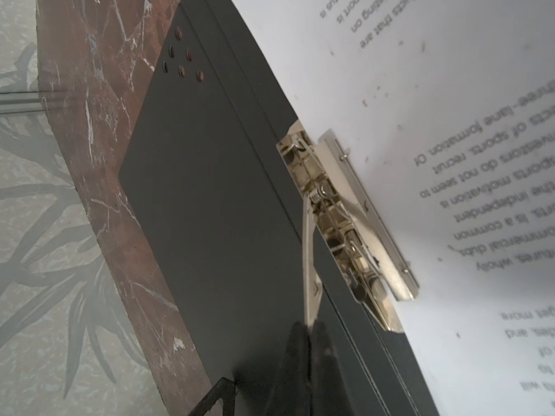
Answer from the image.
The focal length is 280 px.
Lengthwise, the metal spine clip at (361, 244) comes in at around 7.9 cm.
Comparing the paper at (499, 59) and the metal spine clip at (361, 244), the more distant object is the metal spine clip.
